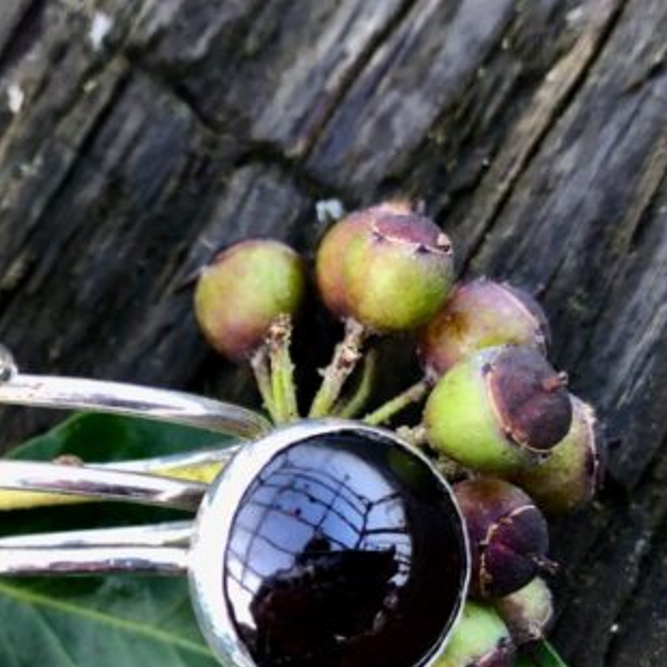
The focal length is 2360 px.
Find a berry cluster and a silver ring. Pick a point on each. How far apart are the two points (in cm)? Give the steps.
Berry cluster: at (457, 392), depth ≈ 12.9 cm
Silver ring: at (257, 536), depth ≈ 12.6 cm
Difference across the image ≈ 1.4 cm
Depth difference = 12.9 - 12.6 = 0.3 cm
Distance = √(difference across the image² + depth difference²) = √(1.4² + 0.3²) = 1.4 cm
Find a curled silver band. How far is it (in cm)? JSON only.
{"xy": [5, 379], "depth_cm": 13.1}
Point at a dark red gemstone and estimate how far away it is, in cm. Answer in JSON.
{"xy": [345, 566], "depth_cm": 12.6}
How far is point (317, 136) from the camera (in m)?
0.15
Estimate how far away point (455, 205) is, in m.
0.15
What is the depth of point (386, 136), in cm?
15.2
